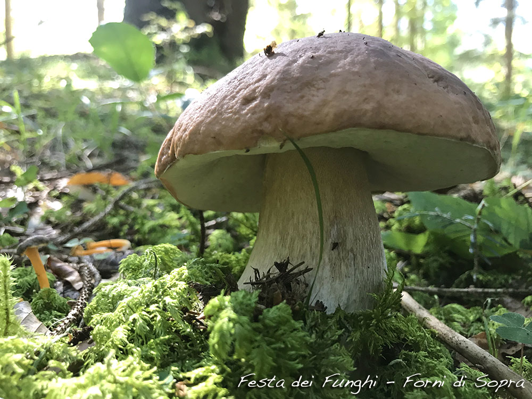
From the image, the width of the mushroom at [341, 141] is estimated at 0.135 m.
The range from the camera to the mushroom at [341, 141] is 0.186 m.
